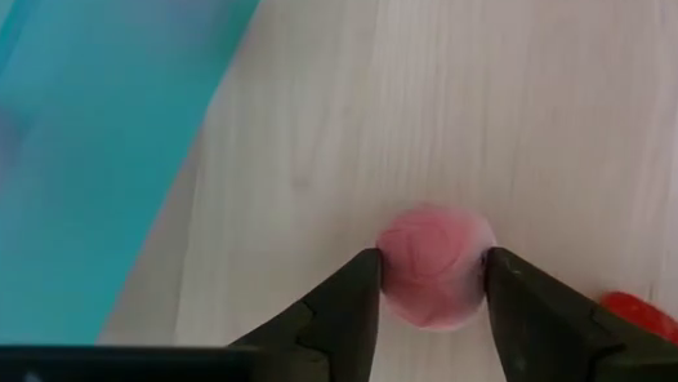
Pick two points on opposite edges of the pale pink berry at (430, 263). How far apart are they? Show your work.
Physical size ≈ 3.2 cm
Edges: (416, 326), (444, 207)
Apparent size = √((444 - 416)² + (326 - 207)²) = 122 px
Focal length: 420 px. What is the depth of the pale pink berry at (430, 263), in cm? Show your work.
Distance = focal length · physical size / apparent size = 420 · 3.2 / 122 = 11.0 cm
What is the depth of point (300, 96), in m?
0.112
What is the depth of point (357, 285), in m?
0.082
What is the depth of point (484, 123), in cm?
11.2
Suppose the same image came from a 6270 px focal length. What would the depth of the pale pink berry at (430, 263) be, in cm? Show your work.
Distance = focal length · physical size / apparent size = 6270 · 3.2 / 122 = 164.5 cm
